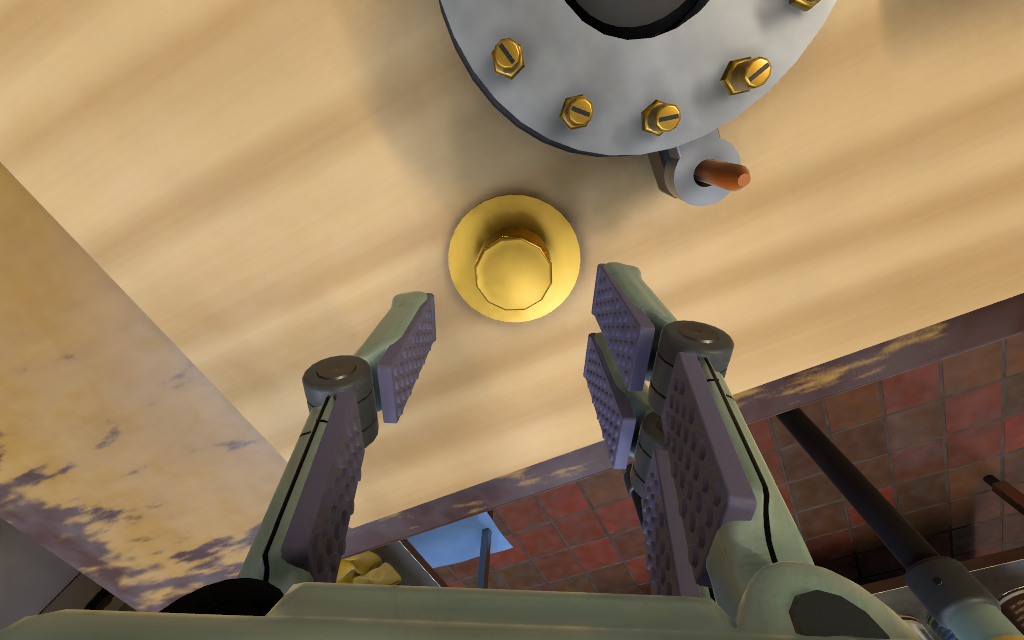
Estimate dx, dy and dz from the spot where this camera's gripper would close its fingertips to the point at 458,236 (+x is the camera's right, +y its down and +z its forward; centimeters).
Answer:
(-2.8, -5.2, 8.7)

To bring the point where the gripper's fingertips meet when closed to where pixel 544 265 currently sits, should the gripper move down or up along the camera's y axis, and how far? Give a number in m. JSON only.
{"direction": "up", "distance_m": 0.034}

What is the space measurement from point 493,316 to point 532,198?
0.229 ft

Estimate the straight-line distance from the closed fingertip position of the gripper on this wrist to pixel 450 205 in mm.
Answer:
113

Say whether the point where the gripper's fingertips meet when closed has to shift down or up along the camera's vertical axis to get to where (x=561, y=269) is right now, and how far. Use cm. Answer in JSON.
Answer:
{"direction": "up", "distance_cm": 3.5}

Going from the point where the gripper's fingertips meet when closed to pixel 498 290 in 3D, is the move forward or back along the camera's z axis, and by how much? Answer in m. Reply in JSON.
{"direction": "forward", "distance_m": 0.077}

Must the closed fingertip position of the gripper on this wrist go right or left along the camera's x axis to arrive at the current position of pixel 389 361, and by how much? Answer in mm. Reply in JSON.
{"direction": "left", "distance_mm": 30}

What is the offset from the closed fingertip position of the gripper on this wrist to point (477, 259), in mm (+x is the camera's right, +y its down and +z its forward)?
(-17, -38, 75)

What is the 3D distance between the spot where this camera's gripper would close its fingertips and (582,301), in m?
0.116

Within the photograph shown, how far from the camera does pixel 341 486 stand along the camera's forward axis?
0.073m

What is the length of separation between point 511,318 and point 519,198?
6.8 cm

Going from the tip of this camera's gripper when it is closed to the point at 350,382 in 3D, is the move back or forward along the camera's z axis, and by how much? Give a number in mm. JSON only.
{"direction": "back", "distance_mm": 39}

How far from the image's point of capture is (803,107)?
19.3 centimetres

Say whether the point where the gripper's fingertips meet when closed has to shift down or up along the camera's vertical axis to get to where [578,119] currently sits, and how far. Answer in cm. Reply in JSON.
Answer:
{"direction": "up", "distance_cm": 7.1}

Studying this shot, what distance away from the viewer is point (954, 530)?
139.8 cm

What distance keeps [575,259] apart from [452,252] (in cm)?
6.7

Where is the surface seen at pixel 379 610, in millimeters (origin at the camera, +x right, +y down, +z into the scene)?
(-12, 27, 39)

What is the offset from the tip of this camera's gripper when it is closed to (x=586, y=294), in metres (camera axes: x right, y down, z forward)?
(0.043, -0.022, 0.105)

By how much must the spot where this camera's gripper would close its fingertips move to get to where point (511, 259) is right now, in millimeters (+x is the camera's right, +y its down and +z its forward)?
(0, -37, 70)

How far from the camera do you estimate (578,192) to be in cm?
21.1
